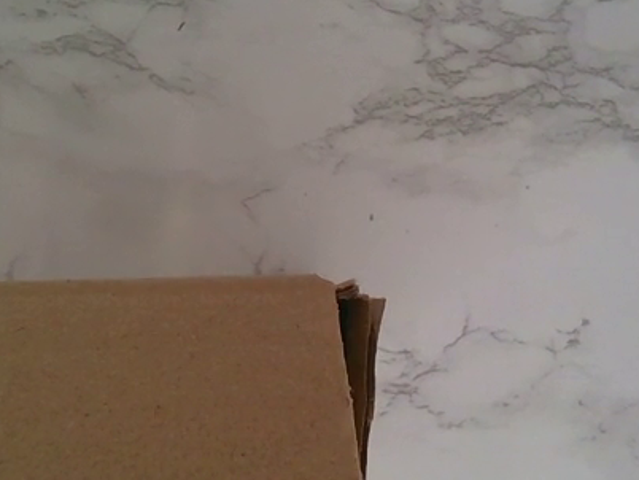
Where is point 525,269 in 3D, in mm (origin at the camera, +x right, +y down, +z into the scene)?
(90, 13, 271)

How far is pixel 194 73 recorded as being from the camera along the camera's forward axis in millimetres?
273

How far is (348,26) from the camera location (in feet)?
0.916

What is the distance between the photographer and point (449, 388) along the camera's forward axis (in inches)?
10.35

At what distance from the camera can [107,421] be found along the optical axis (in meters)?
0.082

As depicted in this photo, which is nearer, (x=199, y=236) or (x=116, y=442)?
(x=116, y=442)

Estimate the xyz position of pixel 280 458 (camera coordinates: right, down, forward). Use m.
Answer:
(-0.005, 0.028, 0.078)

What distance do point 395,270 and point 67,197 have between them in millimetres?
140

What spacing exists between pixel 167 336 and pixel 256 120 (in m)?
0.188

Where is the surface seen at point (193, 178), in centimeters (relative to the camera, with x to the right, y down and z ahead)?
(-5.3, -2.5, 26.8)

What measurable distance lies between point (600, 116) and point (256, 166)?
15.4 centimetres

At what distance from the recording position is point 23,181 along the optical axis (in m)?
0.264

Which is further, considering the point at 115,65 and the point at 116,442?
the point at 115,65

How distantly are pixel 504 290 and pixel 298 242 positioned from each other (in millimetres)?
92

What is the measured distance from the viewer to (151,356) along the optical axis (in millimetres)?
92

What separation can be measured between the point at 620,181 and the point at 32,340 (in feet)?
0.850

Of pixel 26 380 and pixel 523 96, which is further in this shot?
pixel 523 96

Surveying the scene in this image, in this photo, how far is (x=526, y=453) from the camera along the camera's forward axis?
0.261 meters

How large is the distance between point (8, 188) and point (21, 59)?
5.4cm

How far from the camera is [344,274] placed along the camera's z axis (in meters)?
0.266

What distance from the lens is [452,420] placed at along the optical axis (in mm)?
261
